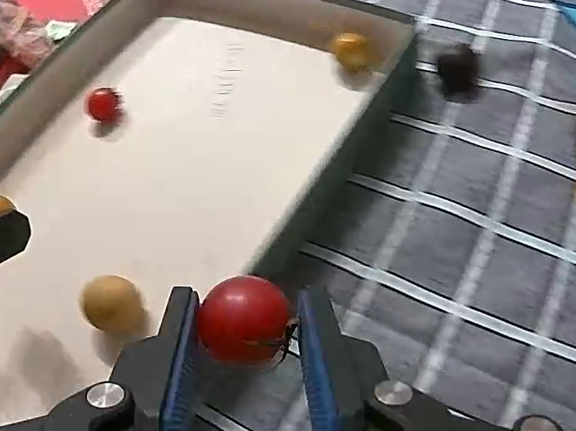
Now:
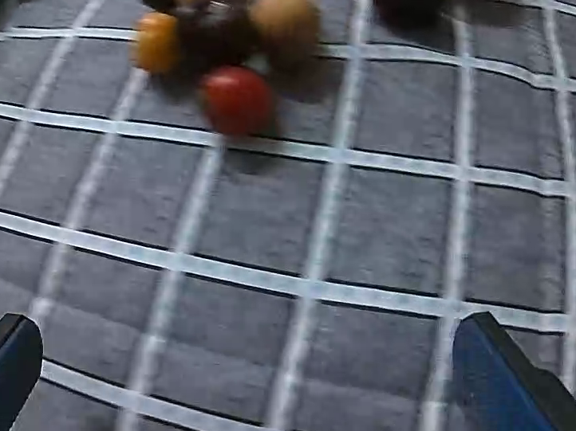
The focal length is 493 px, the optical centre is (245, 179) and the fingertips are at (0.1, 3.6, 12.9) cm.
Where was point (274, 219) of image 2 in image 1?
out of view
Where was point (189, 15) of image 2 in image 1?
out of view
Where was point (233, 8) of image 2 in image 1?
out of view
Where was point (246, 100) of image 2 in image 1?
out of view
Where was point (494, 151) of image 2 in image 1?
out of view
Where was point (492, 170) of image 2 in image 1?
out of view
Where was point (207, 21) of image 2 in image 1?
out of view
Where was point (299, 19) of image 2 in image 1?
out of view
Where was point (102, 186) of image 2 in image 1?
[564, 304]
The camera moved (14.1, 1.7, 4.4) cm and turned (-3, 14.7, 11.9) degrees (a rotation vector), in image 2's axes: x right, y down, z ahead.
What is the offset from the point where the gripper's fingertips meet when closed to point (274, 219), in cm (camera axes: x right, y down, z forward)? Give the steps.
In image 1: out of view, so can't triangulate
Estimated depth ≈ 14.3 cm
Right of the camera = (x - centre x) × depth / focal length = (274 - 245) × 14.3 / 493 = 0.8 cm
Down from the camera = (y - centre y) × depth / focal length = (219 - 179) × 14.3 / 493 = 1.2 cm
Offset = (right, down, depth) - fingertips = (0.8, 1.2, 14.3) - (0.1, 3.6, 12.9) = (0.7, -2.4, 1.4) cm
If I closed now, would that point be between the fingertips? no
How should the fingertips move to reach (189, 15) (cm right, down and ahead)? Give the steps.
In image 1: out of view, so can't triangulate
Estimated depth ≈ 15.0 cm
Right of the camera ≈ -1.8 cm
Down from the camera ≈ -5.2 cm
Offset = (right, down, depth) - fingertips = (-1.8, -5.2, 15.0) - (0.1, 3.6, 12.9) = (-1.9, -8.8, 2.1) cm
If I closed now, would that point be between the fingertips? no
